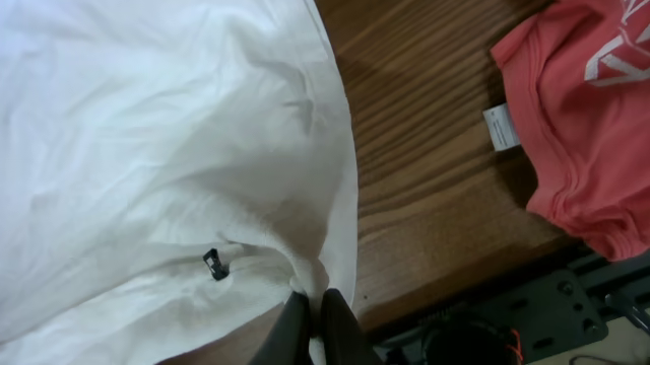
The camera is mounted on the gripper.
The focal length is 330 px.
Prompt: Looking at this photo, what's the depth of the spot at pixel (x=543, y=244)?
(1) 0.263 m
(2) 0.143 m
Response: (1) 0.263 m

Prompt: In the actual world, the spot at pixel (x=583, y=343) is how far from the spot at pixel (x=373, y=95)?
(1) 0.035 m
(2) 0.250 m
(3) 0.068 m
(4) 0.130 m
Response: (2) 0.250 m

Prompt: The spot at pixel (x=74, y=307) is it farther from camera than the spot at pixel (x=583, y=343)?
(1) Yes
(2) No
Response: (1) Yes

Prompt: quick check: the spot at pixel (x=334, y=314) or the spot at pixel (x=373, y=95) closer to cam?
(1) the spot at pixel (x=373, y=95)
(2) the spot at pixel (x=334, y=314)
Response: (2) the spot at pixel (x=334, y=314)

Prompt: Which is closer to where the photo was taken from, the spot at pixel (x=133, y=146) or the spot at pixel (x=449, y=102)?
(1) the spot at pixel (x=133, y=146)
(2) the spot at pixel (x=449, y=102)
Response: (2) the spot at pixel (x=449, y=102)

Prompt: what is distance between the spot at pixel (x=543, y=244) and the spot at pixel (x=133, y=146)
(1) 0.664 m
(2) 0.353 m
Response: (2) 0.353 m

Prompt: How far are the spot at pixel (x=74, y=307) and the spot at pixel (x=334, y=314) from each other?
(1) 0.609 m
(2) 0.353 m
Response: (2) 0.353 m

